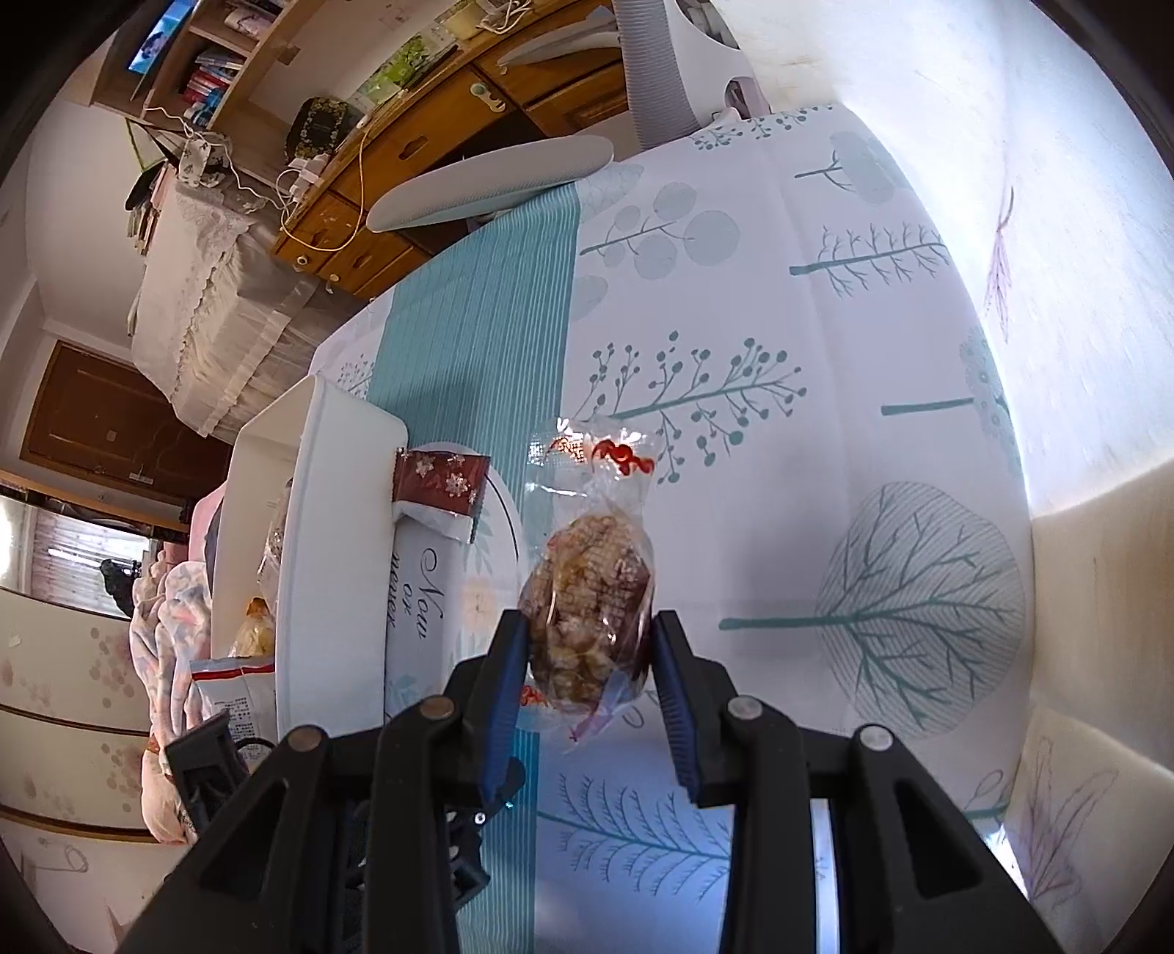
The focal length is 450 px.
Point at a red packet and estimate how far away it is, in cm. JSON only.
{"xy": [441, 478], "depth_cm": 26.7}
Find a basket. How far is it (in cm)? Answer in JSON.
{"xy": [331, 551], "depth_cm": 24.6}
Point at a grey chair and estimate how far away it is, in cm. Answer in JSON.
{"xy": [500, 184], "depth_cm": 28.1}
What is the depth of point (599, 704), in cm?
10.6
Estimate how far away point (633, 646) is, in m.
0.11
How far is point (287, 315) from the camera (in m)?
1.08
